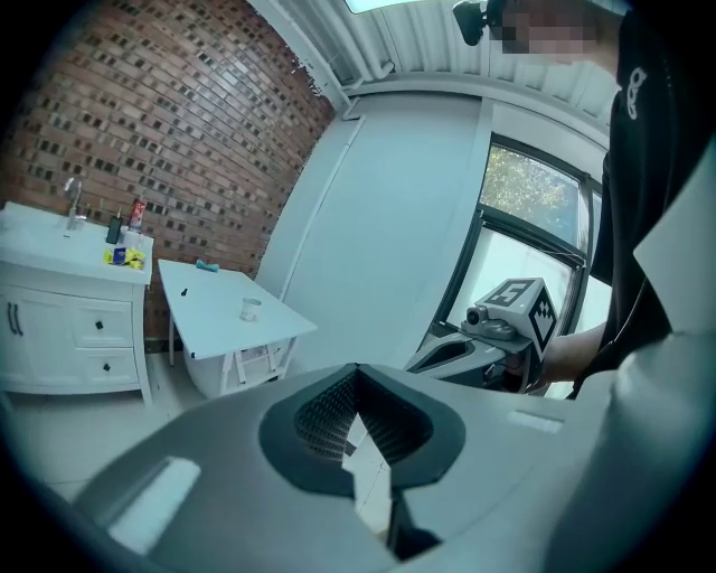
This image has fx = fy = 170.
Operator: What's the distance to the point at (327, 152) from the camera position?
Robot: Maybe 1.213 metres.
Operator: Please verify whether the lens is less than 0.59 metres from the point at (242, 264).
Robot: no
Operator: Based on this photo, what's the distance between the point at (327, 152) and the point at (336, 188)?
Robot: Close to 0.448 metres.
Operator: does the point at (219, 185) exceed 2 metres in distance from the camera
Robot: no
